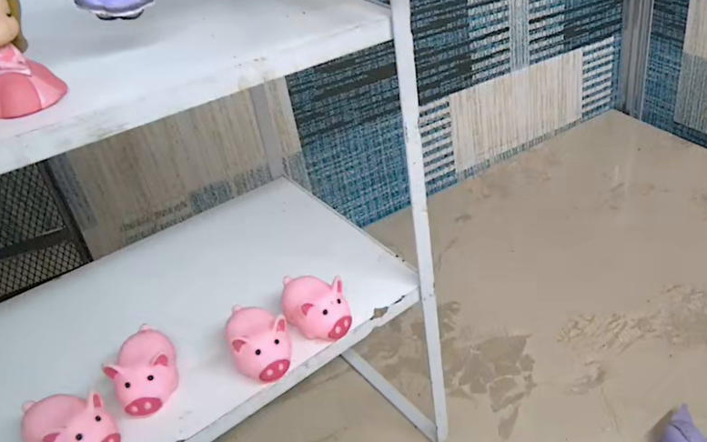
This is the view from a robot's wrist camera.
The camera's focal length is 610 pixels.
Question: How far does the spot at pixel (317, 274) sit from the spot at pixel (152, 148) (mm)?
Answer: 299 millimetres

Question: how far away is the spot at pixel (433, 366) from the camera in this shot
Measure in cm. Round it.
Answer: 46 centimetres

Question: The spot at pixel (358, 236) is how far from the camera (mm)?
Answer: 476 millimetres

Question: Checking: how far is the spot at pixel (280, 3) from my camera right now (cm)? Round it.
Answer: 37 centimetres

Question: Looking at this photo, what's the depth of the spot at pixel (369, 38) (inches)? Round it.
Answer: 13 inches

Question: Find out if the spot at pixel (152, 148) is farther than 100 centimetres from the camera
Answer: No

